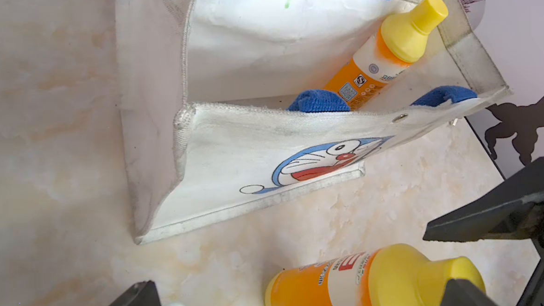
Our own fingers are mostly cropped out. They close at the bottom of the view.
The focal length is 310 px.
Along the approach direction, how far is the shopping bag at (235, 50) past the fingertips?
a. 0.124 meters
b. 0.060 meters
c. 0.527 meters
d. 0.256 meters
d.
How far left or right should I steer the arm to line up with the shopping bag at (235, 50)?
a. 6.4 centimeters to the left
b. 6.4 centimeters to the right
a.
